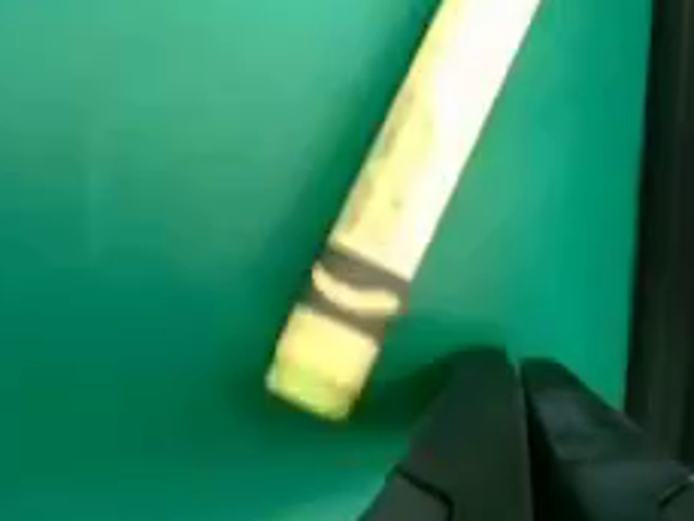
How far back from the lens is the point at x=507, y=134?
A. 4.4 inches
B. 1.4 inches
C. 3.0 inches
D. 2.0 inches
A
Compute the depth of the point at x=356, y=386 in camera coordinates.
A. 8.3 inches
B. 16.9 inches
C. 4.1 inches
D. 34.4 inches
C
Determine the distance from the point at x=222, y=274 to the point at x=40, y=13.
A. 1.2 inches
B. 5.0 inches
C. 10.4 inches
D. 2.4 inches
A
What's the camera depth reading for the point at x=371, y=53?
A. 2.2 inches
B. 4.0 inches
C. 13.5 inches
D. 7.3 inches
B
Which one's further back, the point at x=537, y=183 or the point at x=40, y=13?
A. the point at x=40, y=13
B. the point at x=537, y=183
B
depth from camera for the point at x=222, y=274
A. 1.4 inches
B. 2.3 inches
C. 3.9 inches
C
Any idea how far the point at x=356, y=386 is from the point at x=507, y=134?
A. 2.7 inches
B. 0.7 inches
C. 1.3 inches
C
